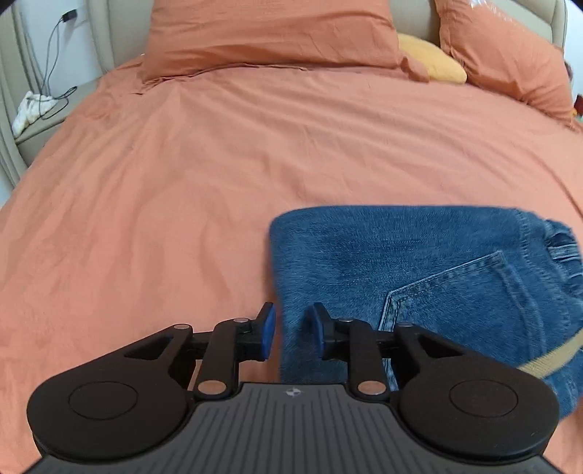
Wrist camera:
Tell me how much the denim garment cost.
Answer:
Can't tell from the photo
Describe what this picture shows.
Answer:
A black gripper is held over a folded piece of blue denim clothing on a bed with peach-coloured sheets and pillows.
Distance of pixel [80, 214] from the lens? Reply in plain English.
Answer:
The distance between the camera and pixel [80, 214] comes out to 9.7 in.
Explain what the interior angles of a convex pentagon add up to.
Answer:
They add up to 540 degrees.
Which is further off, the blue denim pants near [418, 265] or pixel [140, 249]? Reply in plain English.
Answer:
Of the blue denim pants near [418, 265] and pixel [140, 249], the camera is farther from pixel [140, 249].
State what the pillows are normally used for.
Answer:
Resting the head on
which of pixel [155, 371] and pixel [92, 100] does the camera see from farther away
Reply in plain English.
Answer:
Between pixel [155, 371] and pixel [92, 100], the more distant from the lens is pixel [92, 100].
